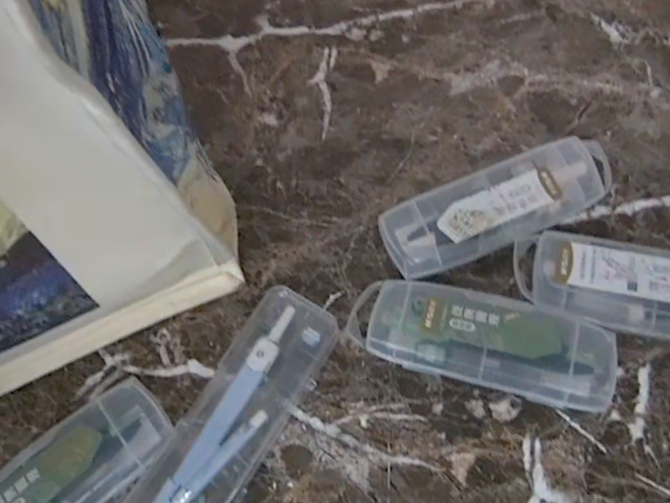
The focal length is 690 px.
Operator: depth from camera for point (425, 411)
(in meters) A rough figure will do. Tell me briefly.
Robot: Relative to the camera, point (425, 411) sits at a depth of 0.35m.
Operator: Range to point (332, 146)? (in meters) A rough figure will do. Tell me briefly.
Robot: Point (332, 146) is at a depth of 0.43m.
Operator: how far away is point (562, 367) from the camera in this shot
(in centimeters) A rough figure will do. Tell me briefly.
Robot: Point (562, 367) sits 34cm from the camera.
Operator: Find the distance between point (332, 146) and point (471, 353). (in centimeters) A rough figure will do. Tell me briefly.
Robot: Point (332, 146) and point (471, 353) are 16cm apart.
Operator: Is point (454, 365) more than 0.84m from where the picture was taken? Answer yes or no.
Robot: No
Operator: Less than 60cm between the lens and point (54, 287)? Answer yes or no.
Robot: Yes
